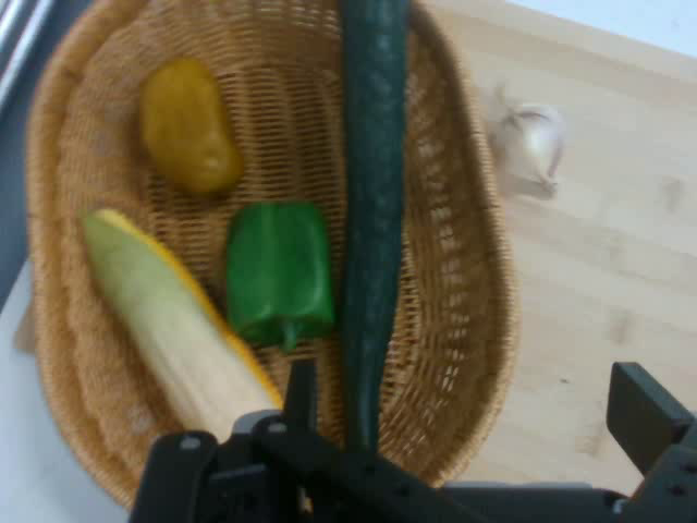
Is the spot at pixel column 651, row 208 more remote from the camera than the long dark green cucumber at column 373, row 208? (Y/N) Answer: Y.
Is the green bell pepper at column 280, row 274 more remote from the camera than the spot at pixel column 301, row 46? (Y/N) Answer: N.
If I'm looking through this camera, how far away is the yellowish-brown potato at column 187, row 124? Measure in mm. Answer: 402mm, roughly.
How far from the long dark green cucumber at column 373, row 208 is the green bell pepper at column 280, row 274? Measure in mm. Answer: 64mm
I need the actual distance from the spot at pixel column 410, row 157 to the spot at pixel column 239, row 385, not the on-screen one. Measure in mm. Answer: Around 172mm.
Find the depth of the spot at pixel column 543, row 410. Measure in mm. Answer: Maybe 418mm.
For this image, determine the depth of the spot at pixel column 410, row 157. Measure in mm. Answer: It's roughly 410mm from the lens.
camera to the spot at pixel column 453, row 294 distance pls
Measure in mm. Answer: Its depth is about 389mm.
